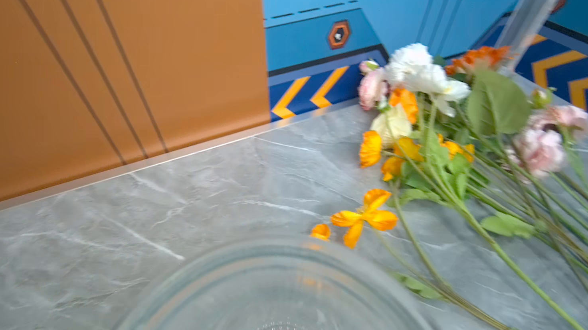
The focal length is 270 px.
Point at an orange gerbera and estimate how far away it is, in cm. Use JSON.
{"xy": [406, 100], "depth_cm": 44.8}
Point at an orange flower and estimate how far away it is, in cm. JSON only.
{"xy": [371, 140], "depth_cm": 39.3}
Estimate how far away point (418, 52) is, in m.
0.40
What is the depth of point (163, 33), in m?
0.36
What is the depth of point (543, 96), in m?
0.43
